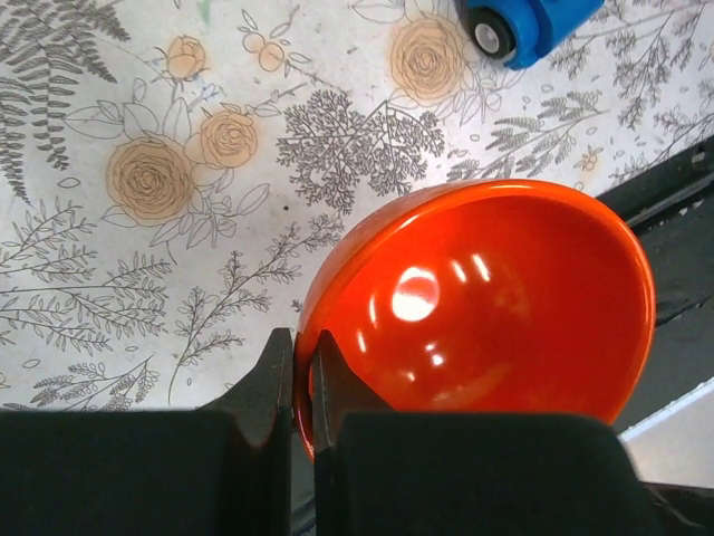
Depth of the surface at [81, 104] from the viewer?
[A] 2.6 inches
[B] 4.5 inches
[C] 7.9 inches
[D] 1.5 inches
C
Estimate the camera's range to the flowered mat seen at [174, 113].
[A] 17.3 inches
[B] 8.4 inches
B
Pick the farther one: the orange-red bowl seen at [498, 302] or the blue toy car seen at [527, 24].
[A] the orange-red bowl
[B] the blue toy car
B
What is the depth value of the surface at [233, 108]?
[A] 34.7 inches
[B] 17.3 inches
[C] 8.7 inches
C
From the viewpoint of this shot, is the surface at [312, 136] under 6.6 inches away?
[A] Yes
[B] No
B
